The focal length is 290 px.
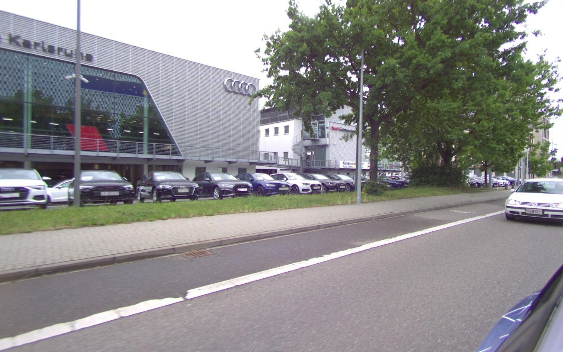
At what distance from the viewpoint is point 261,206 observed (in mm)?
10217

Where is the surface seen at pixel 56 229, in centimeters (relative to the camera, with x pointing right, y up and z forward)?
(-481, -119, 634)

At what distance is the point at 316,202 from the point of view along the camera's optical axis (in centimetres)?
1182

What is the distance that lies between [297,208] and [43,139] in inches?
914

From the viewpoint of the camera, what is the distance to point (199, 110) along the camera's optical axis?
2901 cm

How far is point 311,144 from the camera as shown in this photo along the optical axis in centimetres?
4325

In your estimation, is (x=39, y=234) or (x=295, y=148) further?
(x=295, y=148)

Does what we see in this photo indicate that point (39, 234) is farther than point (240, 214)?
No

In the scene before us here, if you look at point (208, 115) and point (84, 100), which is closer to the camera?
point (208, 115)

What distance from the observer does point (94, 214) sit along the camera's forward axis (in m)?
7.73

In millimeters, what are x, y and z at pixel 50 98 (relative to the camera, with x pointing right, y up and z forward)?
(-47410, 14852, 60831)

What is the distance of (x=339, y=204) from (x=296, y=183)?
473 cm

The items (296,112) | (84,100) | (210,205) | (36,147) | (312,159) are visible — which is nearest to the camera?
(210,205)

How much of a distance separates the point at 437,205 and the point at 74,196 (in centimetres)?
1406

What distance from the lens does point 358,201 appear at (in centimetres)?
1304

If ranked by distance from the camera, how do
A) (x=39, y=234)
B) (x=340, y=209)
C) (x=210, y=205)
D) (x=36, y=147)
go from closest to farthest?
(x=39, y=234) → (x=210, y=205) → (x=340, y=209) → (x=36, y=147)

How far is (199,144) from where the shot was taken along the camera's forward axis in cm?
2906

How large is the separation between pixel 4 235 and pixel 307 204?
340 inches

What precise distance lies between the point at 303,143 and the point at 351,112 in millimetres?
26461

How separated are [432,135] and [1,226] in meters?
25.1

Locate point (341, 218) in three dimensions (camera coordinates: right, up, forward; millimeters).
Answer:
(1960, -1356, 8960)

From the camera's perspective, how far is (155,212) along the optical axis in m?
8.30

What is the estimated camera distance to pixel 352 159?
44497mm
